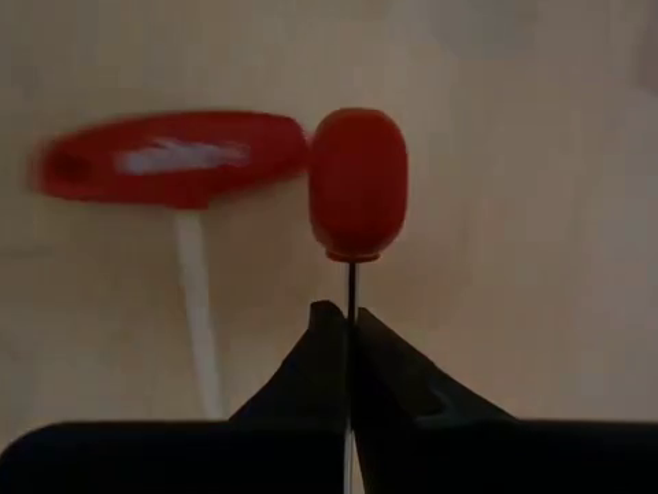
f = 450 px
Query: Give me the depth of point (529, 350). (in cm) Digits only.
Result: 16.7
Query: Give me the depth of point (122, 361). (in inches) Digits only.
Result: 5.6
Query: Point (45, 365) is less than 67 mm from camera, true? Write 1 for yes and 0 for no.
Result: 0
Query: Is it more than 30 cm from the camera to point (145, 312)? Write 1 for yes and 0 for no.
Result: 0
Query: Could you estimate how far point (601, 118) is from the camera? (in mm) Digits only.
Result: 162
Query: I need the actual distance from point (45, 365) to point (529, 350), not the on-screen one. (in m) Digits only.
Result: 0.168
